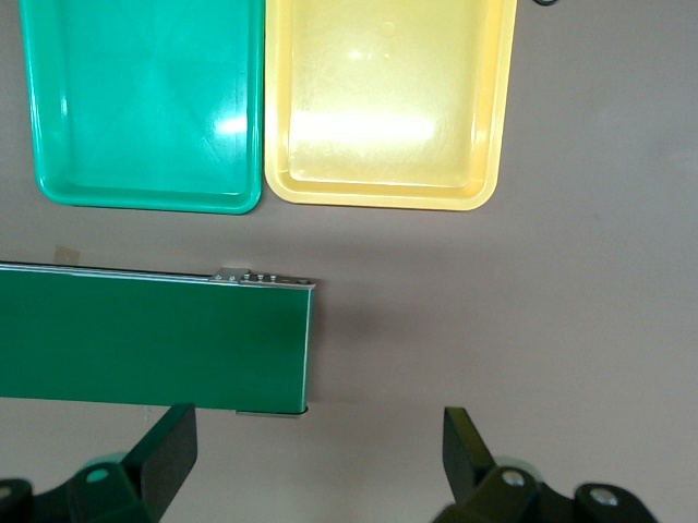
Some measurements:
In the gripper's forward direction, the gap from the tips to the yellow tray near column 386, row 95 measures 0.348 m.
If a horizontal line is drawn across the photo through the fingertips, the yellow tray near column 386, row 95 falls above it.
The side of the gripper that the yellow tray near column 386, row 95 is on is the right.
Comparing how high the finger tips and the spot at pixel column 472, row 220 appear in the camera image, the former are lower.
